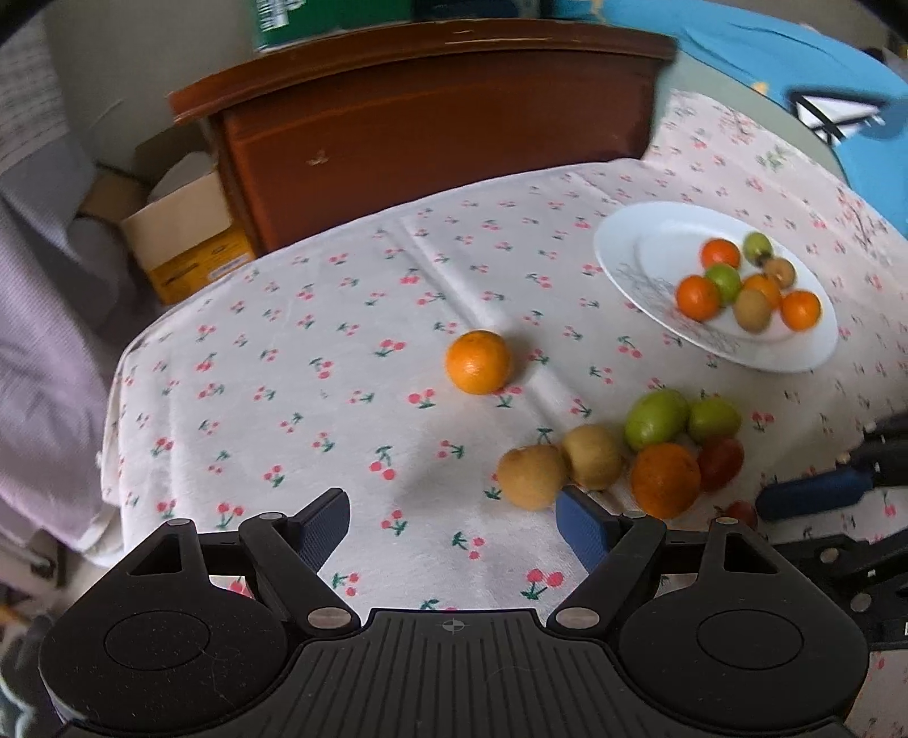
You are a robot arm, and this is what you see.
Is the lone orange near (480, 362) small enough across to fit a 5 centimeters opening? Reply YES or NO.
YES.

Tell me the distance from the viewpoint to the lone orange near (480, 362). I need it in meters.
~0.203 meters.

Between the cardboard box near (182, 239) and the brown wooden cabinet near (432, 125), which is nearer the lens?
The brown wooden cabinet.

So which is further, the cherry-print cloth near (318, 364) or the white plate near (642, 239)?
The white plate.

